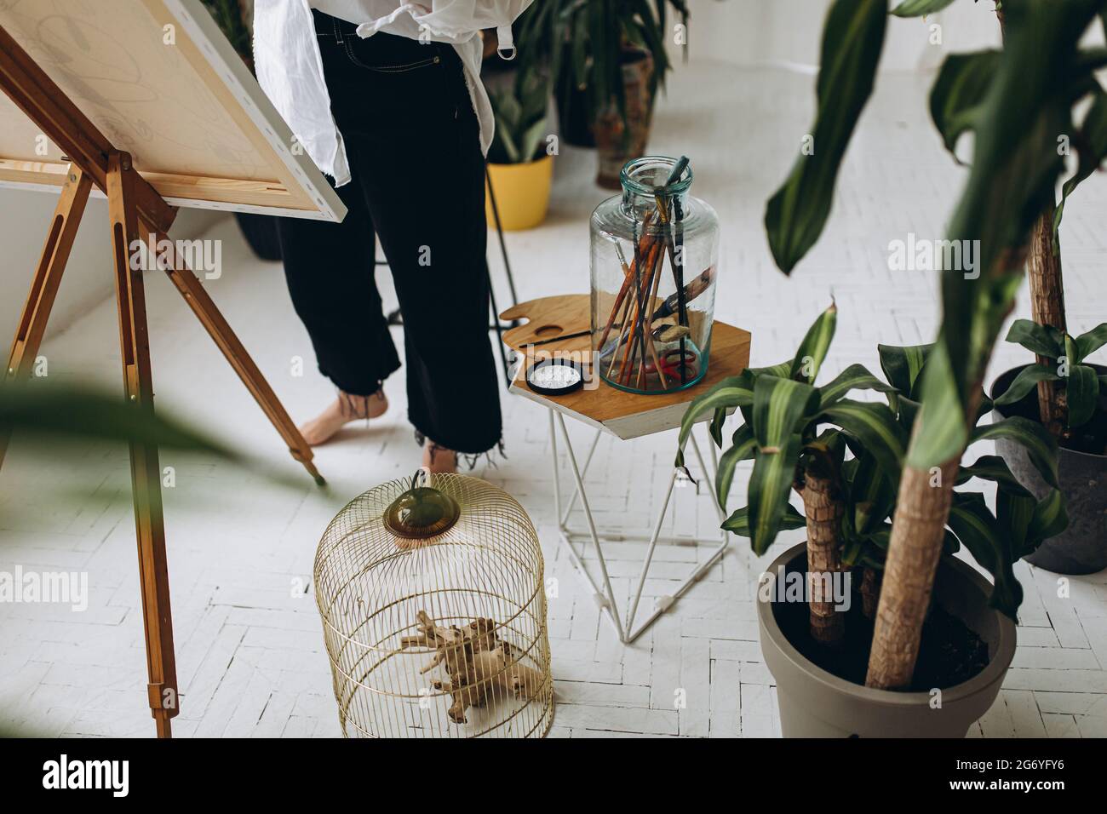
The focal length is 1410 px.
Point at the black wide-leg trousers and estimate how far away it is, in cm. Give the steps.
Location: (412, 231)
Endpoints: (379, 34), (425, 437)
Size in pixels = √((425 - 379)² + (437 - 34)²) = 406 px
True size ≈ 75.1 cm
Distance from the camera = focal length · true size / size in pixels = 1410 · 75.1 / 406 = 260.8 cm
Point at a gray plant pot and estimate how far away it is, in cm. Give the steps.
Location: (886, 707)
Endpoints: (777, 689), (1014, 649)
Size in pixels = √((1014 - 777)² + (689 - 649)²) = 240 px
True size ≈ 35.0 cm
Distance from the camera = focal length · true size / size in pixels = 1410 · 35.0 / 240 = 205.6 cm
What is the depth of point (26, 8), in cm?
202.6
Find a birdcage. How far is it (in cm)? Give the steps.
Location: (436, 612)
Endpoints: (401, 482), (467, 736)
Size in pixels = √((467 - 401)² + (736 - 482)²) = 262 px
True size ≈ 47.1 cm
Distance from the camera = focal length · true size / size in pixels = 1410 · 47.1 / 262 = 253.5 cm
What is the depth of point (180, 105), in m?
2.154
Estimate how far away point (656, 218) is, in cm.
229.8
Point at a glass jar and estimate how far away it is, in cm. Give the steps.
Location: (653, 279)
Endpoints: (649, 392), (657, 157)
Size in pixels = √((657 - 649)² + (392 - 157)²) = 235 px
True size ≈ 39.3 cm
Distance from the camera = focal length · true size / size in pixels = 1410 · 39.3 / 235 = 235.8 cm
